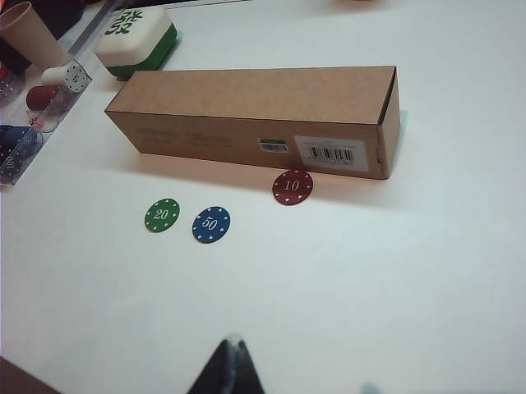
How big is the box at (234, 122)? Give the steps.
True size ≈ 29.5 cm
Opposite edges: (114, 122), (399, 122)
Size in pixels = 399 - 114 = 285 px
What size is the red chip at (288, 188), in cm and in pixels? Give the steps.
True size ≈ 3.7 cm
Opposite edges: (274, 196), (310, 178)
Size in pixels = sqrt((310 - 274)^2 + (196 - 178)^2) = 40 px
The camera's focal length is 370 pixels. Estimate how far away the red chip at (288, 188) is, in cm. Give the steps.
Depth = focal length * true size / size in pixels = 370 * 3.7 / 40 = 34.2 cm
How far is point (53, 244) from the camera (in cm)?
41.1
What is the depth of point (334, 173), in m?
0.34
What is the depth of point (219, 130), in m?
0.35
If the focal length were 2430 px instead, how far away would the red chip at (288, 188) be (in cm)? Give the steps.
Depth = focal length * true size / size in pixels = 2430 * 3.7 / 40 = 224.8 cm
